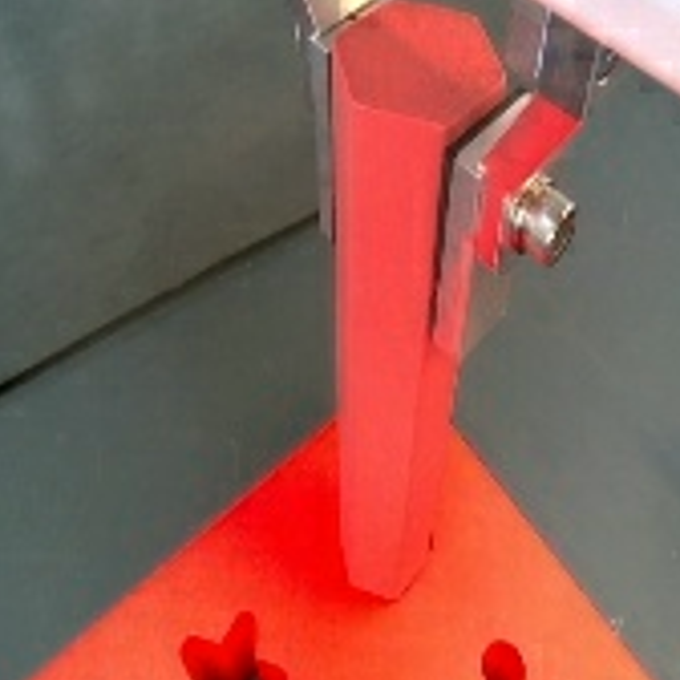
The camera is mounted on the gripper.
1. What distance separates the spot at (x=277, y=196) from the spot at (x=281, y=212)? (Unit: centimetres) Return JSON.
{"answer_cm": 0.7}
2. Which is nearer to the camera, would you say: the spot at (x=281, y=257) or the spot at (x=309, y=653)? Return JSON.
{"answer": "spot at (x=309, y=653)"}
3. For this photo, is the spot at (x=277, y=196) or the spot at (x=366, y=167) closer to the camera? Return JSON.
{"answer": "spot at (x=366, y=167)"}
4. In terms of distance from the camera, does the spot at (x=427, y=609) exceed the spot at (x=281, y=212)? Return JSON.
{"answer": false}
